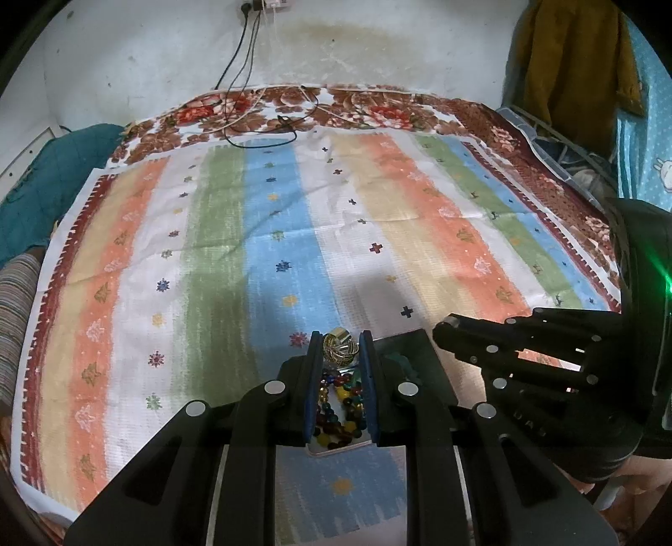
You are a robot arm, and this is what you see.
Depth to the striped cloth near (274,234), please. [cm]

approximately 39.8 cm

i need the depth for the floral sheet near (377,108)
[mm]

approximately 771 mm

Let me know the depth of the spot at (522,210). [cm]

approximately 56.0 cm

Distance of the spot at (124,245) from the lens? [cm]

approximately 35.3 cm

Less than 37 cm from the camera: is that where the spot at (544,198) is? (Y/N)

N

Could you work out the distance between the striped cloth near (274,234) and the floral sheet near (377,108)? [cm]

approximately 69.1 cm

